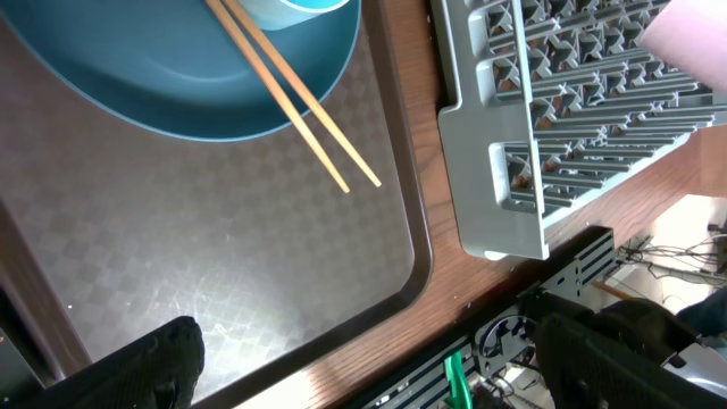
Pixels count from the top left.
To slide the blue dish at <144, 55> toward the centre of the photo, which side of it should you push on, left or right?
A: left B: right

A

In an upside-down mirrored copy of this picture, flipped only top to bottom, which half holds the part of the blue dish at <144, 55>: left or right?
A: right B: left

B

